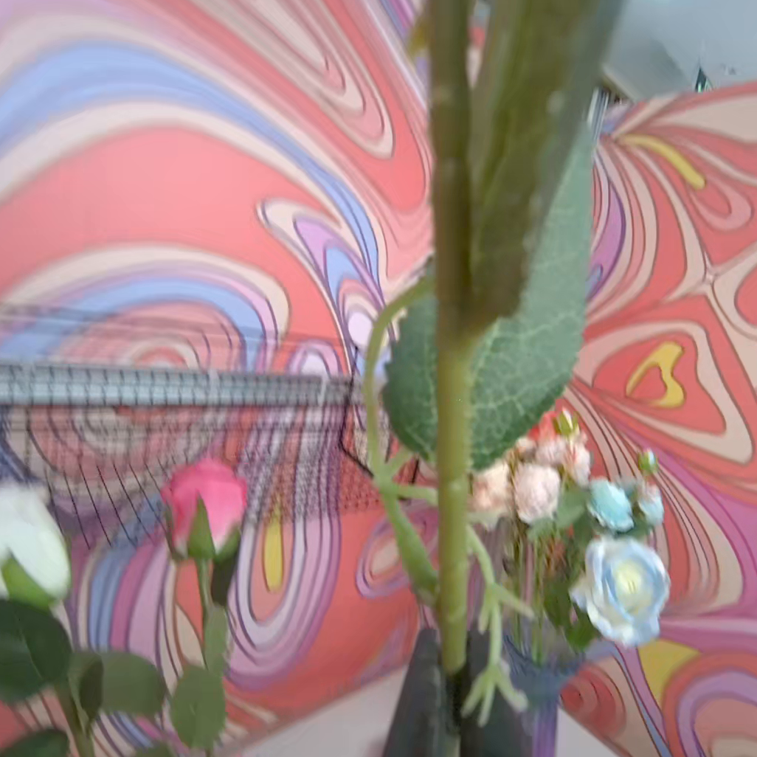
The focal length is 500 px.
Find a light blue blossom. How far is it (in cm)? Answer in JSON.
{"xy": [622, 588], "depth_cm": 42.5}
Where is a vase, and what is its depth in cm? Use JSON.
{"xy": [543, 674], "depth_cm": 56.0}
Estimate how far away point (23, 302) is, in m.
0.438
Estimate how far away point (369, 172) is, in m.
0.651
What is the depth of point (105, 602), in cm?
53.2
